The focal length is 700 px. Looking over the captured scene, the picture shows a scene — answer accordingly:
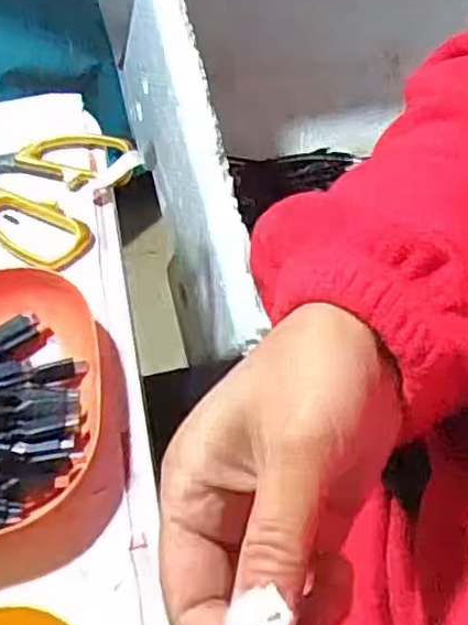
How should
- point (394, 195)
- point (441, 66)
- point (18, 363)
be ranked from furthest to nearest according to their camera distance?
point (18, 363) > point (441, 66) > point (394, 195)

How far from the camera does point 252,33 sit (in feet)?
2.155

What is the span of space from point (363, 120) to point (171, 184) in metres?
0.294

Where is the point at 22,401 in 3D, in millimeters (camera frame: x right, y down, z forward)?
(-105, 43, 365)

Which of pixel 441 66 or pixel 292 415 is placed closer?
pixel 292 415

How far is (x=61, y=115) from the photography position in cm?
48.2

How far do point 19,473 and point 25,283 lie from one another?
10.0cm

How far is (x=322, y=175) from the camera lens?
686mm

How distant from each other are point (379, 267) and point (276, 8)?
456mm

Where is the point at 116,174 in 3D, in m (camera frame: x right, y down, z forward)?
(-0.075, -0.088, 0.444)

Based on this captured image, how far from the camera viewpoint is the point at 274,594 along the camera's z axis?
8.37 inches

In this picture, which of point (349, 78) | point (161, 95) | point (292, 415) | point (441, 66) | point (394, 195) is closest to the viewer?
point (292, 415)

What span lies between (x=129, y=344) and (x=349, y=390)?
0.193m

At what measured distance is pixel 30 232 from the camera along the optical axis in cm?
44.2

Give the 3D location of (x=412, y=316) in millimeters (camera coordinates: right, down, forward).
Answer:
(64, 1, 250)

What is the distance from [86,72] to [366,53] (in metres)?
0.303

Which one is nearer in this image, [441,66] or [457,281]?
[457,281]

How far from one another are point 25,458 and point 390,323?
19.3 centimetres

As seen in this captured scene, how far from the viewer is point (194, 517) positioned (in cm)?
23.8

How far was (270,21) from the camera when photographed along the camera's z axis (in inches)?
25.22

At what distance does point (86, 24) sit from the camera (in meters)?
0.693

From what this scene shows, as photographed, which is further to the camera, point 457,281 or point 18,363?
point 18,363

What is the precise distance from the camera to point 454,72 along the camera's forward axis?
0.350m
